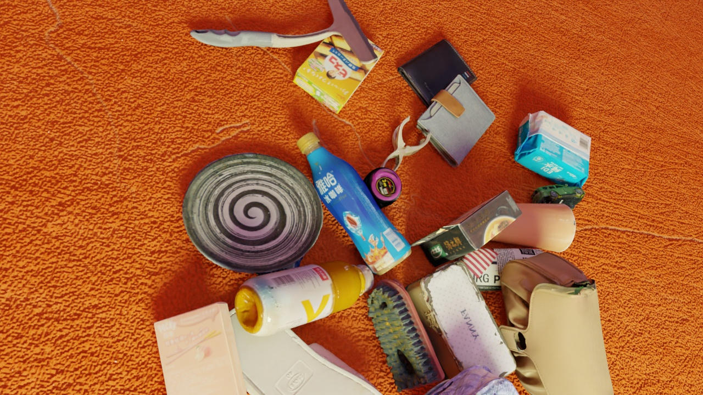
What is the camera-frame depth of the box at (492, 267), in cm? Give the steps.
Opposite edges: (468, 253), (540, 253)
Physical size parallel to the image plane ≈ 11.0 cm
Apparent size = 540 − 468 = 72 px
Focal length ≈ 500 px
Depth = focal length × physical size ÷ apparent size = 500 × 11.0 ÷ 72 = 76.4 cm
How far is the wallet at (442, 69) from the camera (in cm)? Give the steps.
Opposite edges: (413, 90), (463, 58)
Physical size parallel to the image plane ≈ 10.2 cm
Apparent size = √((463 − 413)² + (90 − 58)²) = 59 px
Depth = focal length × physical size ÷ apparent size = 500 × 10.2 ÷ 59 = 86.4 cm
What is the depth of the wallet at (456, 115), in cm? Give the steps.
Opposite edges: (480, 97), (432, 145)
Physical size parallel to the image plane ≈ 11.1 cm
Apparent size = √((480 − 432)² + (145 − 97)²) = 68 px
Depth = focal length × physical size ÷ apparent size = 500 × 11.1 ÷ 68 = 81.6 cm
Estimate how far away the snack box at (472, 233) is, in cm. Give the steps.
Opposite edges: (426, 257), (517, 205)
Physical size parallel to the image plane ≈ 15.0 cm
Apparent size = √((517 − 426)² + (257 − 205)²) = 105 px
Depth = focal length × physical size ÷ apparent size = 500 × 15.0 ÷ 105 = 71.4 cm
